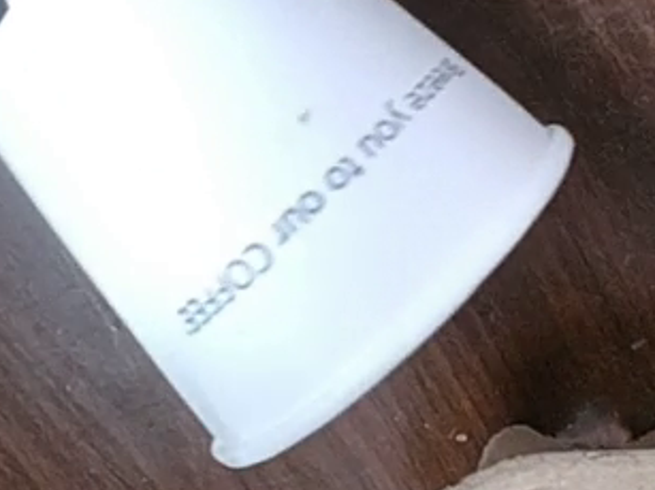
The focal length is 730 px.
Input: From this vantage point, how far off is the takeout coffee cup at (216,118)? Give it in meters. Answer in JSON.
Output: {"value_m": 0.097}
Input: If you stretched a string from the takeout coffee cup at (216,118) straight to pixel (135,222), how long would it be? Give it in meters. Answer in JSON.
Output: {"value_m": 0.019}
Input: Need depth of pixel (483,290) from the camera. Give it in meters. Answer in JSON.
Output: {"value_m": 0.182}
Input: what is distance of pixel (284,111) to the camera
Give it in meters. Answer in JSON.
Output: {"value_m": 0.096}
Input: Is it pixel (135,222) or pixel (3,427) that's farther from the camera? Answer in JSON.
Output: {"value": "pixel (3,427)"}
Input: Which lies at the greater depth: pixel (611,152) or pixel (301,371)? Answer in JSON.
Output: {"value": "pixel (611,152)"}
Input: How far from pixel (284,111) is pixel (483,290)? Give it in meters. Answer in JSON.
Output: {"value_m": 0.101}
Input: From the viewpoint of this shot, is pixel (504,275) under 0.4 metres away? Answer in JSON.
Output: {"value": true}
